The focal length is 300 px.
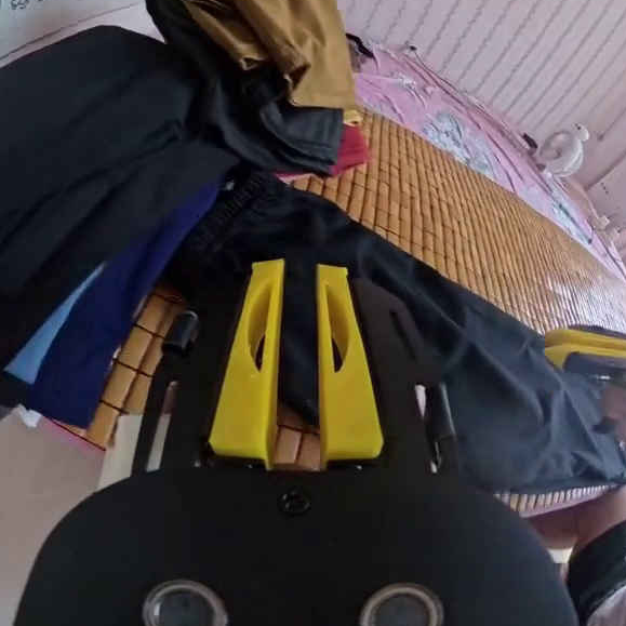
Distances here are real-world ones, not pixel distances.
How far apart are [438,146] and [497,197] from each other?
9.84 inches

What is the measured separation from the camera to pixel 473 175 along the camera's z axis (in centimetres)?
80.3

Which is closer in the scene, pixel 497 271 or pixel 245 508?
pixel 245 508

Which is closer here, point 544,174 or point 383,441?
point 383,441

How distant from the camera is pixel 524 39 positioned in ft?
3.603

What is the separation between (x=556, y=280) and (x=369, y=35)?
5.650 ft

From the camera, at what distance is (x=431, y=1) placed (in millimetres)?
1070

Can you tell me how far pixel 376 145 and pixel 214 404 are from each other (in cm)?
72.8

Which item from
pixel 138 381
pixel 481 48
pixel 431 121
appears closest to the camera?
pixel 138 381

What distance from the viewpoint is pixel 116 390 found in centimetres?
26.6

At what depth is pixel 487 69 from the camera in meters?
1.343

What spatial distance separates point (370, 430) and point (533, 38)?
2416 mm

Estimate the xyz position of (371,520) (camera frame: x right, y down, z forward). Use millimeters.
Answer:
(10, 38, 49)

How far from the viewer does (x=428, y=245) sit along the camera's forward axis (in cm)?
54.9

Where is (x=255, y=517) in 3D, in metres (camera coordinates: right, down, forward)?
(-0.010, 0.038, 0.049)

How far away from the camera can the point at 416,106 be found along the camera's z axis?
90.4 cm

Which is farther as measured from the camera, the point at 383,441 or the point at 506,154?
the point at 506,154

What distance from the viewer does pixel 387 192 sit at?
56.9cm

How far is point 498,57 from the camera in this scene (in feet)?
4.121

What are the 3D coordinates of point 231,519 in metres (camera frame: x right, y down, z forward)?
(-0.014, 0.038, 0.048)

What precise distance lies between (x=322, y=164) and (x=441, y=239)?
14.30 inches

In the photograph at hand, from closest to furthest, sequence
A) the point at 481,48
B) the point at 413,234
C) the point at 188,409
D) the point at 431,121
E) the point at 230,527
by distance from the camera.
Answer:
1. the point at 230,527
2. the point at 188,409
3. the point at 413,234
4. the point at 431,121
5. the point at 481,48

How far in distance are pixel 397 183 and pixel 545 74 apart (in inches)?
77.90
